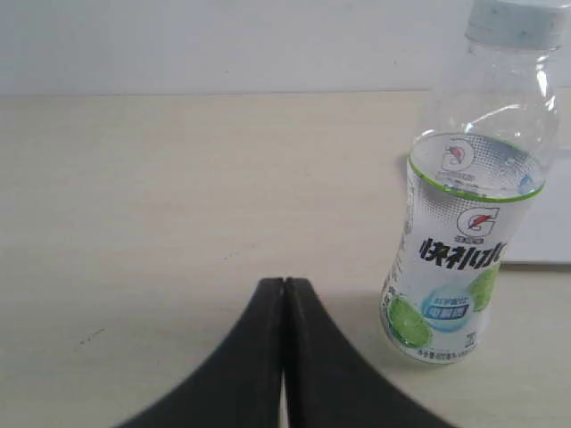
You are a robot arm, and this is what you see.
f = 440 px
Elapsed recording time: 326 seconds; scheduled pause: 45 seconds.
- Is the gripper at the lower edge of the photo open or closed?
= It appears closed.
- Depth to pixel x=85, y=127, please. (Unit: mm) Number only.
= 581
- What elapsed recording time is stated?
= The stated elapsed recording time is 326 seconds.
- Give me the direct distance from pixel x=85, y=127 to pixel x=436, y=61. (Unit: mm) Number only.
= 507
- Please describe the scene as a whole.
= A clear plastic bottle with a white and green label bearing Chinese characters stands on the right side of a pale, wood-toned tabletop. A flat, light grey object lies partly hidden behind it, and a dark, pointed gripper extends from the bottom centre. The rest of the tabletop is largely empty.
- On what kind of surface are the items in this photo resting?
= A light wood-toned tabletop.
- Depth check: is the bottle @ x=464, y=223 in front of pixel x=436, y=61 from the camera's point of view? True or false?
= True
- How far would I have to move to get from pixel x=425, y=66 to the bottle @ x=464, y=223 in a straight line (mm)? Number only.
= 500
